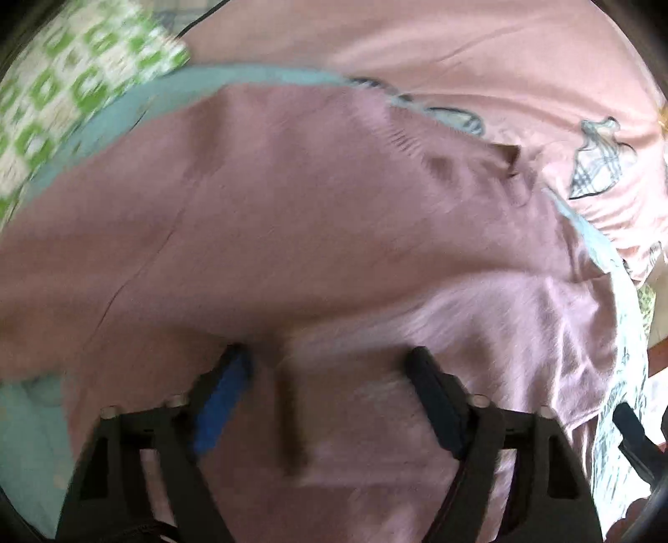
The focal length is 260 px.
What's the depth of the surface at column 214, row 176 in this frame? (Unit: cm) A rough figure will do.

12 centimeters.

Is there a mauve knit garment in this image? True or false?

True.

